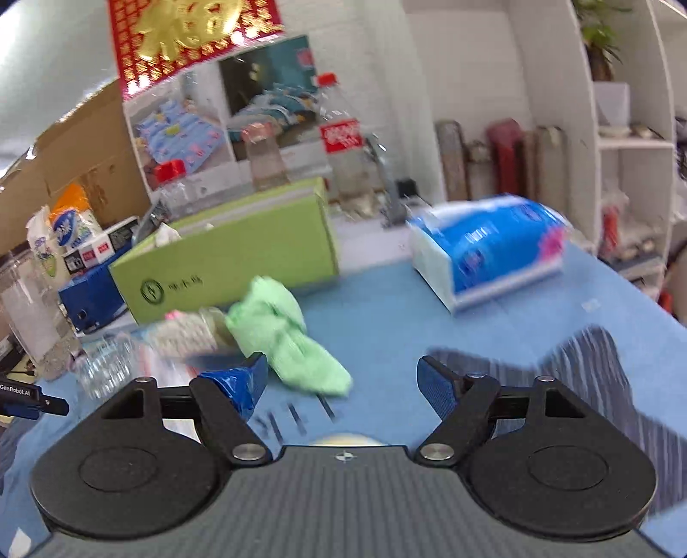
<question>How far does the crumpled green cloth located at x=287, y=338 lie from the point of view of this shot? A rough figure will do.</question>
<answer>Approximately 25 cm.</answer>
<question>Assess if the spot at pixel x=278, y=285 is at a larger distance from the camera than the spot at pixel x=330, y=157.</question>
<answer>No.</answer>
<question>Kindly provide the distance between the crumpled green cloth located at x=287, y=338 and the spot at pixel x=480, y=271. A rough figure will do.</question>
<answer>Approximately 16 cm.</answer>
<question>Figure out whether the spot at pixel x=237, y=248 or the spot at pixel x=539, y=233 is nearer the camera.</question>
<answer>The spot at pixel x=539, y=233.</answer>
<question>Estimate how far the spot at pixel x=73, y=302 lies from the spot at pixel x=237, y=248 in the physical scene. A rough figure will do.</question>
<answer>Approximately 34 cm.</answer>
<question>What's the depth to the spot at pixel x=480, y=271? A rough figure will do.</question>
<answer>Approximately 25 cm.</answer>
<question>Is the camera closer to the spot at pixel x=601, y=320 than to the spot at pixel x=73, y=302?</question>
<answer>Yes.</answer>
